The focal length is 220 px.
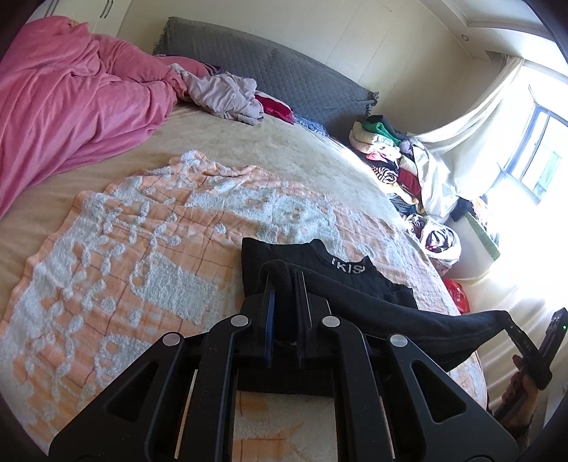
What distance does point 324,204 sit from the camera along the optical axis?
24.57 inches

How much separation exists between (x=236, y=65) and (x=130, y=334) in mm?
2034

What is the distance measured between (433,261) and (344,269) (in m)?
1.373

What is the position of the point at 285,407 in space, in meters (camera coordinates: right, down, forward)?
(0.002, 0.202, 0.183)

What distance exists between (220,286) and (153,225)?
138 mm

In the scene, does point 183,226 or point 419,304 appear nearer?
point 183,226

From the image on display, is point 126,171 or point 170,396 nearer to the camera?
point 170,396

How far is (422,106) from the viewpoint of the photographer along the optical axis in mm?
1914

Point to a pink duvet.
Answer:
[71,100]

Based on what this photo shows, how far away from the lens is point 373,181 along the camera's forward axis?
4.027 ft

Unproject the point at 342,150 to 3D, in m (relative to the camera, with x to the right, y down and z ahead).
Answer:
(0.433, -0.566, 1.514)

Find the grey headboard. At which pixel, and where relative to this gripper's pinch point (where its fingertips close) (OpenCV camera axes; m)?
(266, 68), offset (-0.146, -1.423, 1.421)

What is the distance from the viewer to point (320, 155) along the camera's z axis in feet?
3.594

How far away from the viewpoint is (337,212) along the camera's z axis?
2.091 ft

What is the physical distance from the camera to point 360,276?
0.424 m

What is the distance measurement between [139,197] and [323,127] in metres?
1.847

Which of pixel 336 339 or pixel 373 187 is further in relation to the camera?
pixel 373 187

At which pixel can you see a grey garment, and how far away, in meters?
(224, 94), 0.867 meters

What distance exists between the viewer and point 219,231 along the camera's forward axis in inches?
14.06

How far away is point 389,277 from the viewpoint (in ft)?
1.601
